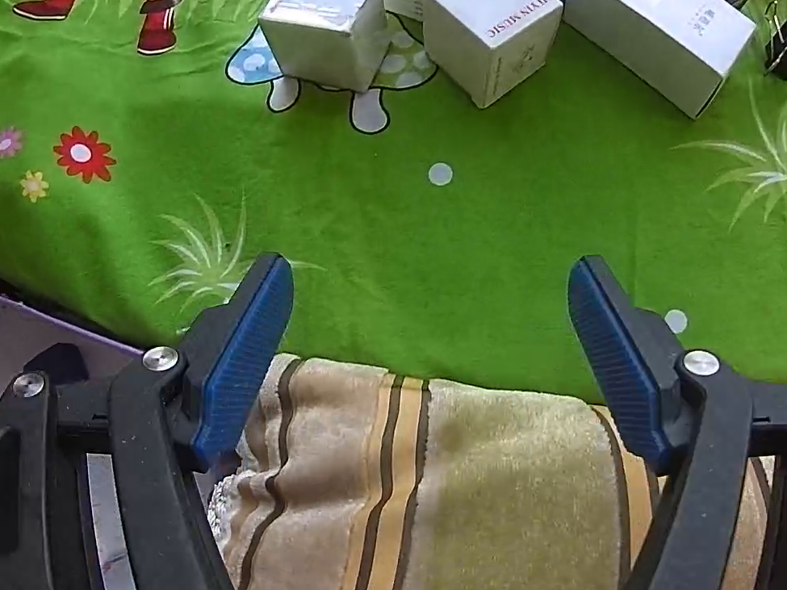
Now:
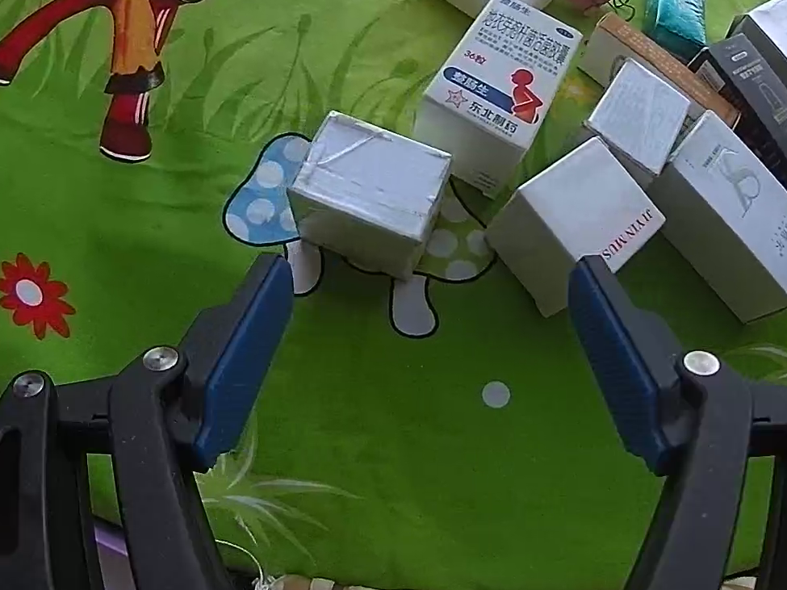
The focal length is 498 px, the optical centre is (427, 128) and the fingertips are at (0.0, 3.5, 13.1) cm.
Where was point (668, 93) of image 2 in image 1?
out of view
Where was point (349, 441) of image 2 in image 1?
[316, 221]
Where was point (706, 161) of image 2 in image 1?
out of view
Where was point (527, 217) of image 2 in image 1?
[442, 17]
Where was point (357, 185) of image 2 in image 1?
[306, 7]
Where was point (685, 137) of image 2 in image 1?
out of view
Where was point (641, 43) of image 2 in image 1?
out of view
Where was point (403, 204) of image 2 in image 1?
[338, 11]
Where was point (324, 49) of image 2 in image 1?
out of view
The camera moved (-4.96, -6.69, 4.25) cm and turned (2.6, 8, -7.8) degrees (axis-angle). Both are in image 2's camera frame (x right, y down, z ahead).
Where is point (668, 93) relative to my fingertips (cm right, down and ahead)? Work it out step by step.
In image 1: out of view, so can't triangulate
Estimated depth: about 18.5 cm
Right of the camera: about 9.8 cm
Down from the camera: about -1.4 cm
From the fingertips = (right, down, depth) - fingertips = (9.8, -1.4, 18.5) - (0.0, 3.5, 13.1) = (9.8, -4.9, 5.4) cm
Between the fingers? no
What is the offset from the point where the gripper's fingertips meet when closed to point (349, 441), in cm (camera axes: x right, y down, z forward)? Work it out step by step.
In image 1: (316, 221)
Lens distortion: too large to triangulate
Estimated depth: about 14.1 cm
Right of the camera: about -2.6 cm
Down from the camera: about 10.4 cm
From the fingertips = (right, down, depth) - fingertips = (-2.6, 10.4, 14.1) - (0.0, 3.5, 13.1) = (-2.6, 6.9, 1.0) cm
Between the fingers? no
